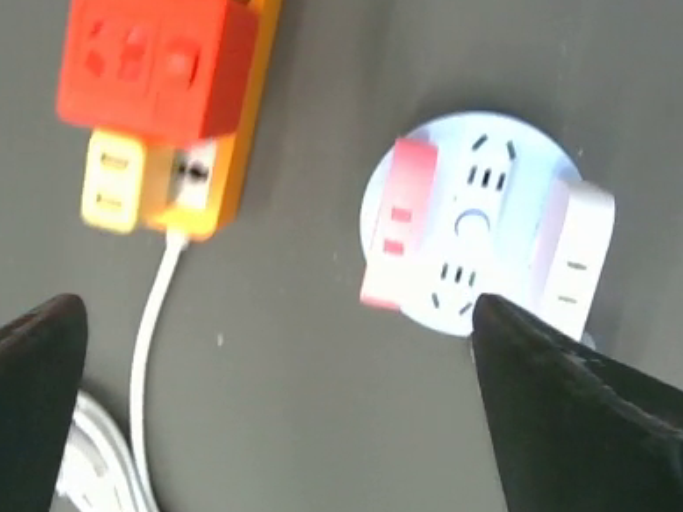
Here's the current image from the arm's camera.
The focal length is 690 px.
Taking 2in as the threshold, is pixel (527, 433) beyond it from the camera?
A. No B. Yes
B. Yes
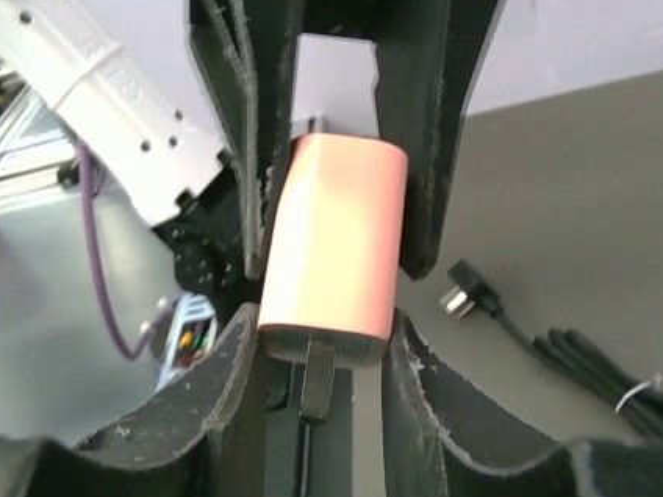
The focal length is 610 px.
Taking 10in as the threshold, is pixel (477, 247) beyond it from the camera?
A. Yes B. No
A. Yes
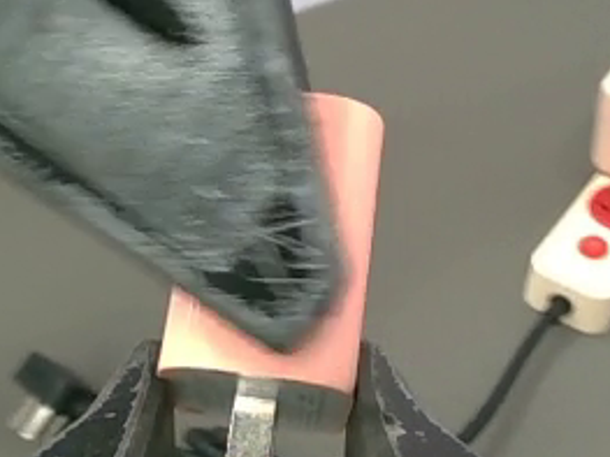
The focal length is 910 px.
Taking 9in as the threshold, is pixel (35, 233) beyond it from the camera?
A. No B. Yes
B. Yes
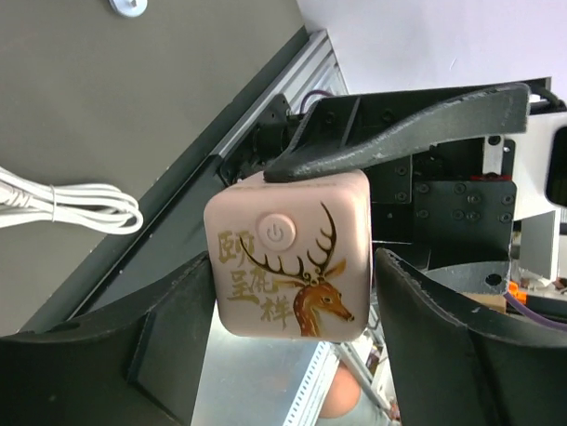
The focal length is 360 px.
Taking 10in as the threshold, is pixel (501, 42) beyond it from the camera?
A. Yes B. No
A. Yes
